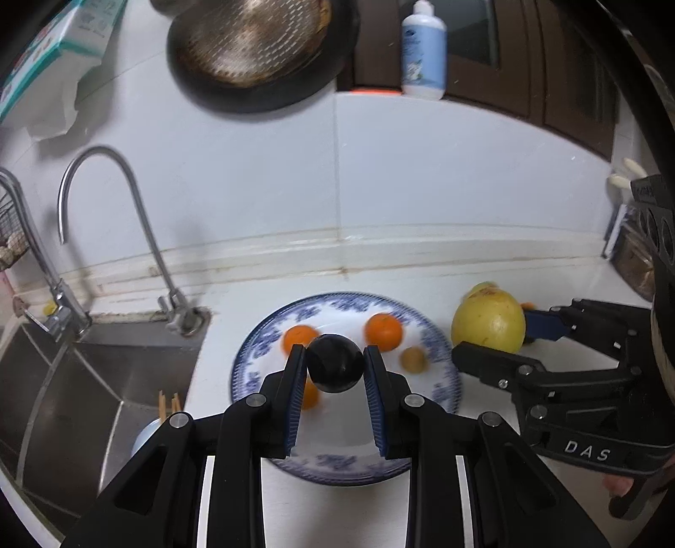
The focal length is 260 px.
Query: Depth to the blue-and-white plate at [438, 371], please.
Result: Measured from the camera, the blue-and-white plate at [438, 371] is 22.7 cm away.
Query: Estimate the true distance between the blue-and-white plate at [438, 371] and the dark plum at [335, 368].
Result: As the crow flies, the blue-and-white plate at [438, 371] to the dark plum at [335, 368] is 16.3 cm.
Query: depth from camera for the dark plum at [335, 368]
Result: The dark plum at [335, 368] is at a depth of 10.8 cm.
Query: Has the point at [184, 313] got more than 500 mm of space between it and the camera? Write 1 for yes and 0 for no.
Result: 0
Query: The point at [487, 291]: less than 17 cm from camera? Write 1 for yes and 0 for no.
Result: 1
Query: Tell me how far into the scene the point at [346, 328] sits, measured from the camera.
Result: Seen from the camera, the point at [346, 328] lies at a depth of 28.5 cm.
